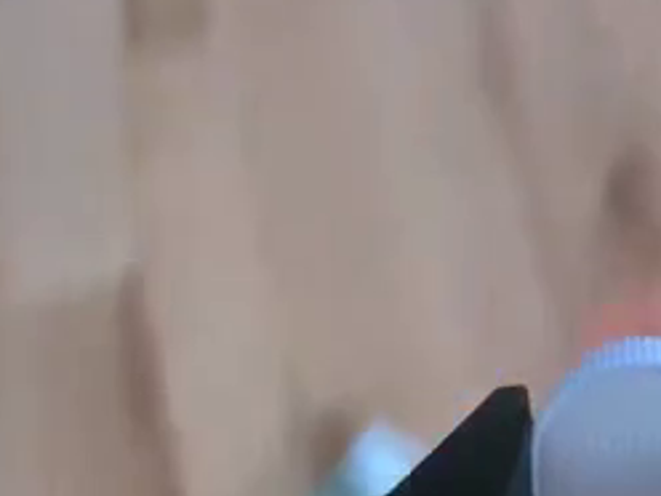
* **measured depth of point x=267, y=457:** 27.0 cm
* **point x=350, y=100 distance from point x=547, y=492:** 20.3 cm
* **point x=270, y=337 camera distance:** 27.5 cm
